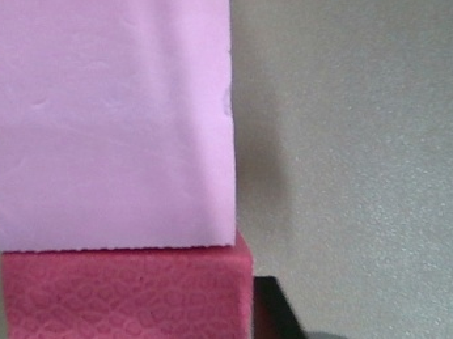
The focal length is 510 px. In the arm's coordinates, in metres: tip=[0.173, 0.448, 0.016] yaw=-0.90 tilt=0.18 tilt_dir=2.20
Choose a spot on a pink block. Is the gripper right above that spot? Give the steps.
Pink block: pixel (138, 333)
Going straight down, the gripper lands at: (120, 289)
Error right in the image ≈ 0.014 m
Error up in the image ≈ 0.009 m, ignoring height (the point only appears below the landing spot because of the viewpoint)
Image right, in the arm's axes = (cos(yaw), sin(yaw)) = (cos(-0.90), sin(-0.90)) = (0.622, -0.783)
Image up, in the arm's axes = (-sin(yaw), cos(yaw)) = (0.783, 0.622)
Move = error right × image right + error up × image up = 0.014 × (0.622, -0.783) + 0.009 × (0.783, 0.622) = (0.016, -0.005) m
Target = tip + move = (0.173, 0.448) + (0.016, -0.005) = (0.189, 0.443) m
Length of the move = √(0.016² + (-0.005)²) = 0.017 m
Lined up (within 0.02 m)? 0.017 < 0.02, so yes
